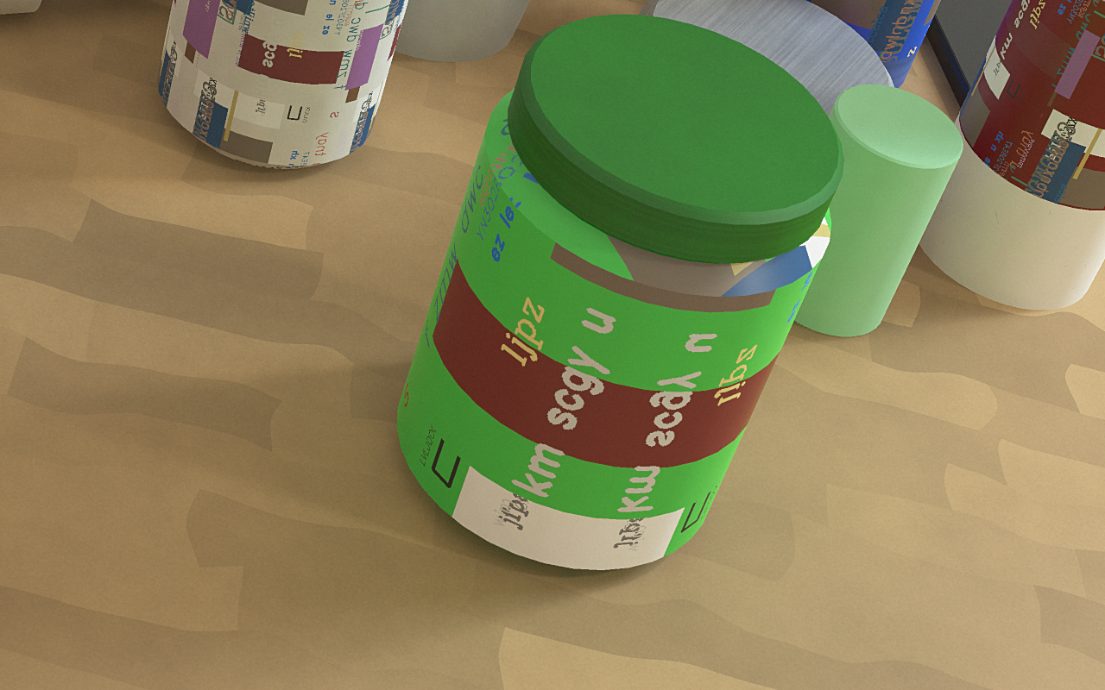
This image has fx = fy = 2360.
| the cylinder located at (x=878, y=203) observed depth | 0.656 m. |
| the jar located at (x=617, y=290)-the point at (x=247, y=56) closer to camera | The jar located at (x=617, y=290). |
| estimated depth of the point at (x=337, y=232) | 0.661 m. |
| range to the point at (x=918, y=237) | 0.673 m. |
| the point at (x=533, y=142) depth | 0.525 m. |
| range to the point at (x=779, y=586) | 0.603 m. |
